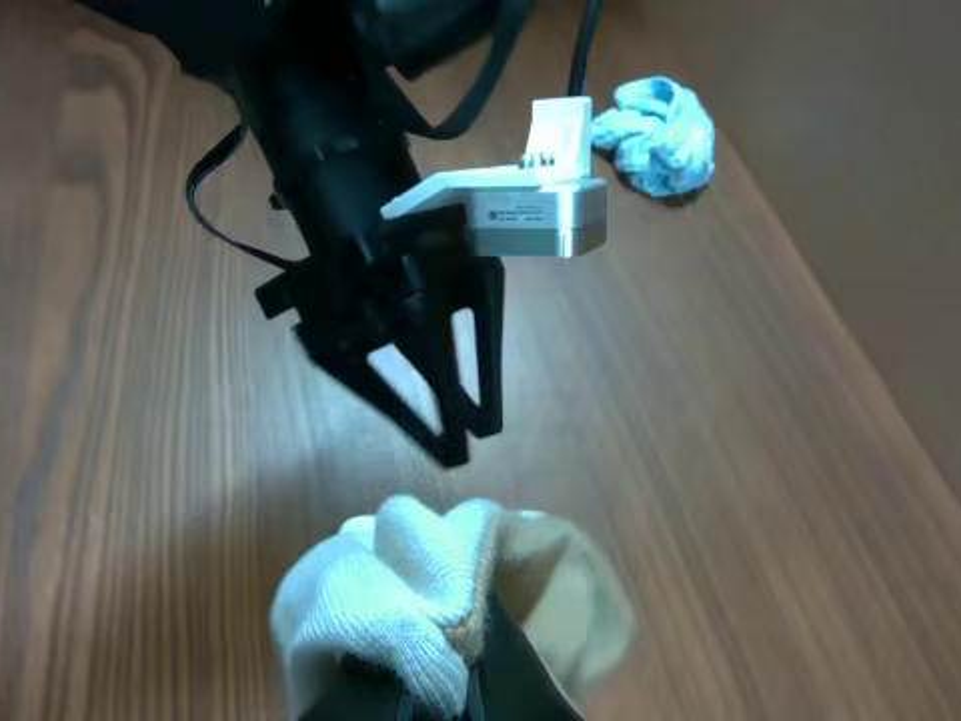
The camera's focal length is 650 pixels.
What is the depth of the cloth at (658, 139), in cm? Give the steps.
Actual size ≈ 10.4 cm
Endpoints: (623, 173), (698, 102)
Apparent size = √((698 − 623)² + (173 − 102)²) = 103 px
Depth = focal length × actual size / apparent size = 650 × 10.4 / 103 = 65.6 cm
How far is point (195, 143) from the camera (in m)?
0.587
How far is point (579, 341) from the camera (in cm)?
52.0
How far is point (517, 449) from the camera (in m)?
0.463
